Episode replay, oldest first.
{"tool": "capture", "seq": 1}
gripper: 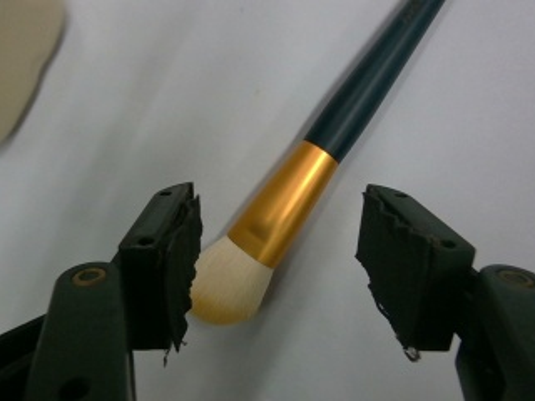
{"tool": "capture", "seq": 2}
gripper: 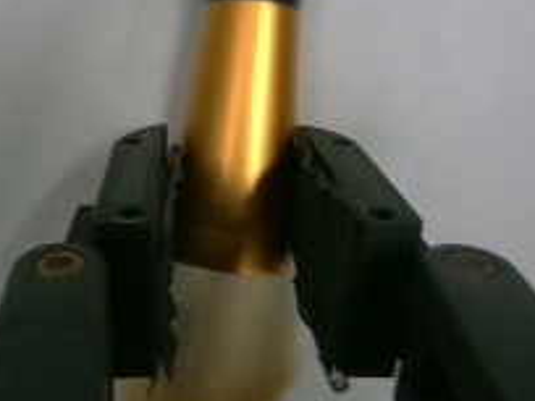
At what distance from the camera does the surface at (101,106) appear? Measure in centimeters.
10.8
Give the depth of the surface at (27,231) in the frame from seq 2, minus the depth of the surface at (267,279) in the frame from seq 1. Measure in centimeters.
-2.4
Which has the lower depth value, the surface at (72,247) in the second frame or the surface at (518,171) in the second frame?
surface at (72,247) in the second frame
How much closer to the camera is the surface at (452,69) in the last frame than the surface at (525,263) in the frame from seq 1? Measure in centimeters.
3.2
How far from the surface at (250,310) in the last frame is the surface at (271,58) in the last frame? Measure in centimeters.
4.2
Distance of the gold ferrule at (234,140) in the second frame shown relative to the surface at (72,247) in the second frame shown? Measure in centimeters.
3.1
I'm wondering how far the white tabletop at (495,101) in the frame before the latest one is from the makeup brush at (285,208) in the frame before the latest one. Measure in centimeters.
9.3
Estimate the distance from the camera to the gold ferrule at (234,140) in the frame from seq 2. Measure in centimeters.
8.9
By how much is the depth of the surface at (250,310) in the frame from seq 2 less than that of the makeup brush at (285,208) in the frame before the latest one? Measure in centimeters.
3.4
